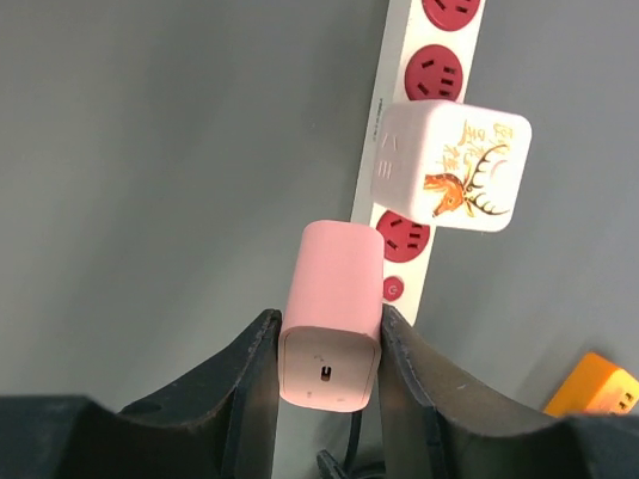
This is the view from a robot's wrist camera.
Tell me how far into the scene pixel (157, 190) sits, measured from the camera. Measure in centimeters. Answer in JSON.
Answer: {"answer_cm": 25.7}
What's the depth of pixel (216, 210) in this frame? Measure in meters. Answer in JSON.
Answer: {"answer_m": 0.270}
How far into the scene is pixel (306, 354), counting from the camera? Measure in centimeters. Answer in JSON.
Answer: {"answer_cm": 12.7}
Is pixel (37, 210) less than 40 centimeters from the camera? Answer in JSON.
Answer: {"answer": true}
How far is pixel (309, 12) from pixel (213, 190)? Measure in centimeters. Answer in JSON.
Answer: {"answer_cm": 11.2}
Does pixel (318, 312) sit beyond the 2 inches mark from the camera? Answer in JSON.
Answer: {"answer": true}
